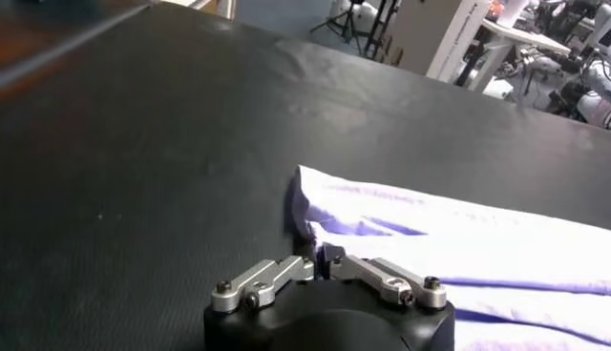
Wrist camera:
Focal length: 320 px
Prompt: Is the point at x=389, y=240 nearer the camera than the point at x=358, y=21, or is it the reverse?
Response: The point at x=389, y=240.

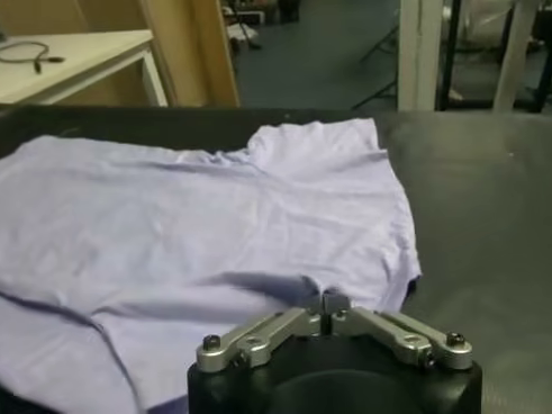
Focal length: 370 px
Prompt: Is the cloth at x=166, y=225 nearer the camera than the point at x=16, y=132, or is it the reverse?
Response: The cloth at x=166, y=225.

